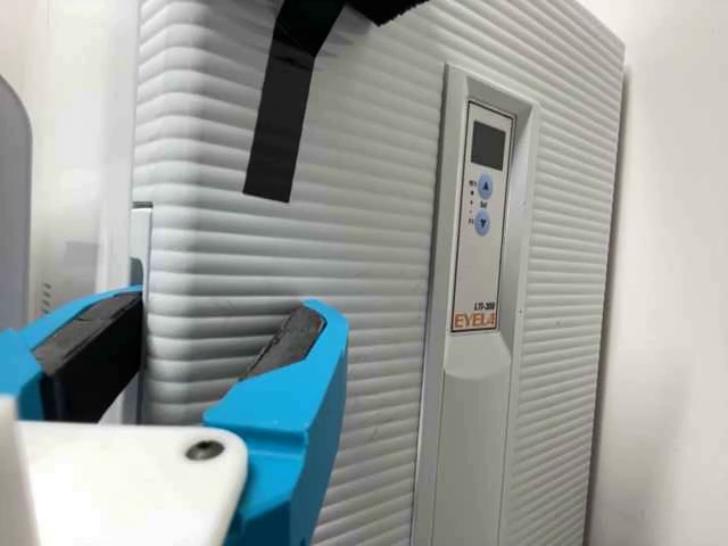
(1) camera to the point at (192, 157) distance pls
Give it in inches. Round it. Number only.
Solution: 7
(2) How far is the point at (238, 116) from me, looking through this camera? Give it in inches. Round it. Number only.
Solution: 7
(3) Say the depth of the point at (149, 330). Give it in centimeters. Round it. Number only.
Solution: 17
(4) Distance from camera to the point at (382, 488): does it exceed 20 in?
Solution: no
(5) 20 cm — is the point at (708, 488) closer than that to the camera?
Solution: no
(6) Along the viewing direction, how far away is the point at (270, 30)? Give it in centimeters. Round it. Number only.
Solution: 18
